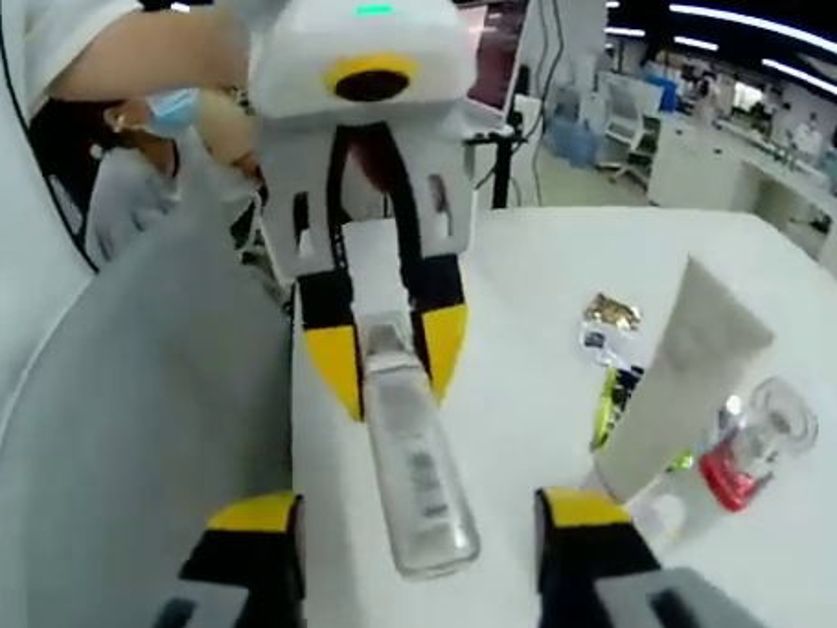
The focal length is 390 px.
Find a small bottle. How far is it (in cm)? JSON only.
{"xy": [427, 509], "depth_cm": 11.1}
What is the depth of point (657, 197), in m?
2.443
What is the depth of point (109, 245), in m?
0.460
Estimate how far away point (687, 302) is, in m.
0.153
